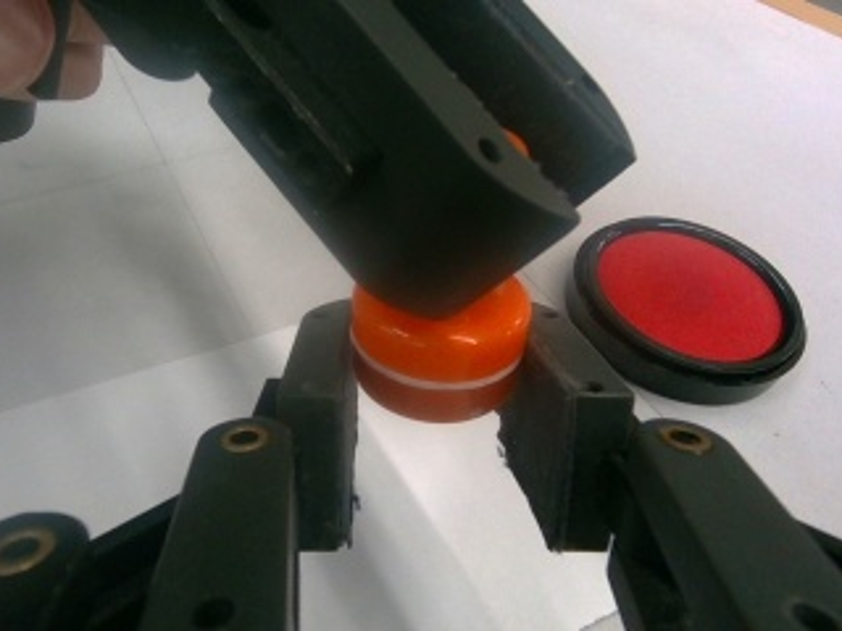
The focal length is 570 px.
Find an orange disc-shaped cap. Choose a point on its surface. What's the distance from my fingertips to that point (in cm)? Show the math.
Where the fingertips would meet: pixel (423, 348), depth ≈ 11.2 cm
Orange disc-shaped cap: pixel (435, 364), depth ≈ 6.6 cm
Forward = object depth - fingertip depth = 6.6 - 11.2 = -4.6 cm
Right of the fingertips ≈ -0.2 cm
Down from the fingertips ≈ -0.1 cm
Total distance = sqrt(forward^2 + right^2 + down^2) = sqrt((-4.6)^2 + (-0.2)^2 + (-0.1)^2) = 4.6 cm
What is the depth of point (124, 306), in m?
0.18
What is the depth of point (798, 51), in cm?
31.7
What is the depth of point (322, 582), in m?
0.13
